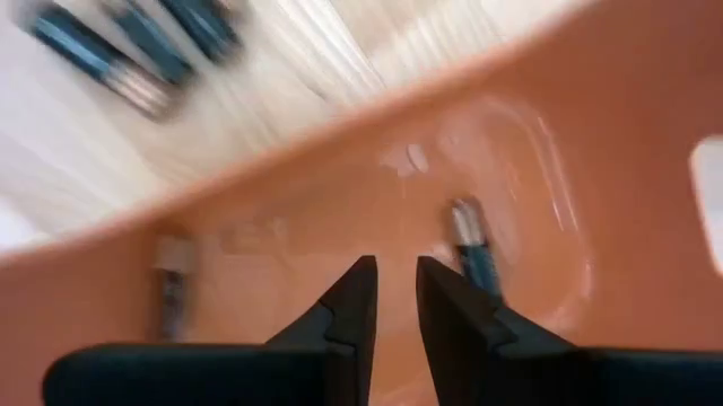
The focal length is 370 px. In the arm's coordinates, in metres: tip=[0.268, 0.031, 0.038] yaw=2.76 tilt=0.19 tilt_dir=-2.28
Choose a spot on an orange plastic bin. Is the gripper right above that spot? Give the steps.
Orange plastic bin: at (588, 169)
Where the gripper would land: (381, 228)
Error right in the picture ≈ 0.080 m
Error up in the picture ≈ 0.026 m
Picture right, in the arm's axes = (cos(yaw), sin(yaw)) = (cos(2.76), sin(2.76)) = (-0.928, 0.372)
Picture up, in the arm's axes = (-sin(yaw), cos(yaw)) = (-0.372, -0.928)
Move = error right × picture right + error up × picture up = 0.080 × (-0.928, 0.372) + 0.026 × (-0.372, -0.928) = (-0.084, 0.006) m
Goal = tip + move = (0.268, 0.031) + (-0.084, 0.006) = (0.184, 0.037) m
Length of the move = √((-0.084)² + 0.006²) = 0.084 m
Lined up (within 0.02 m)? 0.084 ≥ 0.02, so no
